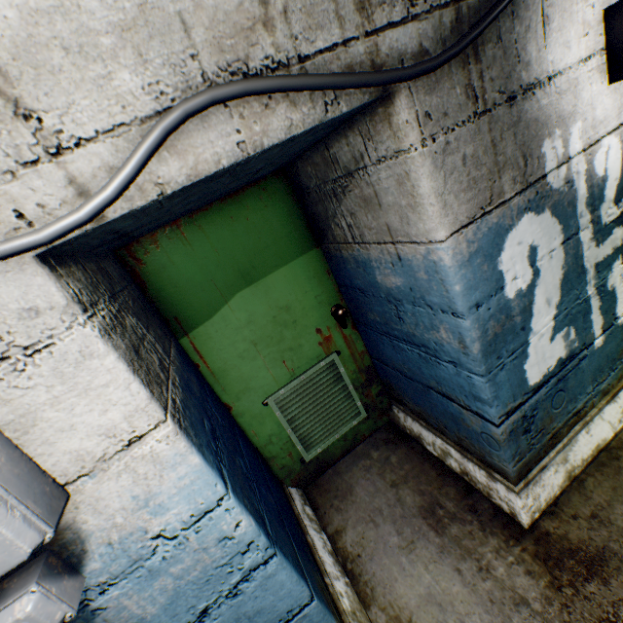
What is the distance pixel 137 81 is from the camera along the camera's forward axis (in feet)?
2.25

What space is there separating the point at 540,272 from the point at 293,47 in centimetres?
134

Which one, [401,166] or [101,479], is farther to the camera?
[401,166]

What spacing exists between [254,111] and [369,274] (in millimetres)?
1104

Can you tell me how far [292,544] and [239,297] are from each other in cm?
132

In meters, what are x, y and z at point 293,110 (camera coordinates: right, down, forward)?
(-0.05, -0.55, 0.85)

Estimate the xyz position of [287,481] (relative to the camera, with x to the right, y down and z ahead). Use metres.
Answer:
(-0.18, 1.28, 2.34)

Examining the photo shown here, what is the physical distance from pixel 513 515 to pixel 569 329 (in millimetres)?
1028

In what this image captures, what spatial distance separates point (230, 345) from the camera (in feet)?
6.47

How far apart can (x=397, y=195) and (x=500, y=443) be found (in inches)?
51.5

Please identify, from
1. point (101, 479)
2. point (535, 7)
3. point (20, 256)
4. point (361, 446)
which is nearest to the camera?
point (20, 256)

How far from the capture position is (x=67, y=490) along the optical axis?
812 mm

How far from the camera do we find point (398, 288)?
1579 mm

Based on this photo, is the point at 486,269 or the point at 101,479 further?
the point at 486,269

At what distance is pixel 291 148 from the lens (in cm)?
113

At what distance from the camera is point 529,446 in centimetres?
164

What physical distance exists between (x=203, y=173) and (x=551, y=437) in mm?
2114

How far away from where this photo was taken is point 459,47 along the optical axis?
3.10 ft

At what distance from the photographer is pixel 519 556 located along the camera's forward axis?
155cm

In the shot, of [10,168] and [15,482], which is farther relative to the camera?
[15,482]

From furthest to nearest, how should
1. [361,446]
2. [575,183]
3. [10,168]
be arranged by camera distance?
[361,446] → [575,183] → [10,168]

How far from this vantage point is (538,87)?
119cm

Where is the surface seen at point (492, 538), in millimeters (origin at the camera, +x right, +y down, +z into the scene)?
(959, 1207, 1654)
